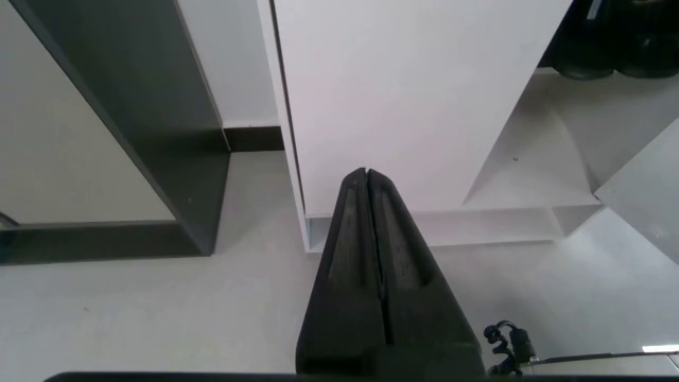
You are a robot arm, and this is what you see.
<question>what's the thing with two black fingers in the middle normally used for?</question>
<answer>it's used for grabbing and holding objects.</answer>
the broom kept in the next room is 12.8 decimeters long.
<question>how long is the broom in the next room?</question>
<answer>it's 12.8 decimeters long.</answer>
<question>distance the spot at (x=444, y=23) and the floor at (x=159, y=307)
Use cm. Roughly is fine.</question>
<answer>59cm</answer>
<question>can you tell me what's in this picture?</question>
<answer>it's a view of a white cabinet with an open section on the right, standing on a pale floor beside a dark grey-framed piece.</answer>
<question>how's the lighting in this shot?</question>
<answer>it's fairly bright and even, with only soft shadows.</answer>
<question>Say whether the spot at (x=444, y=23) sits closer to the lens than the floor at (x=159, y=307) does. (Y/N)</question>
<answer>Y</answer>
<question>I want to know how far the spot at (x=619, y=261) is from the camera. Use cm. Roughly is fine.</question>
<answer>63cm</answer>
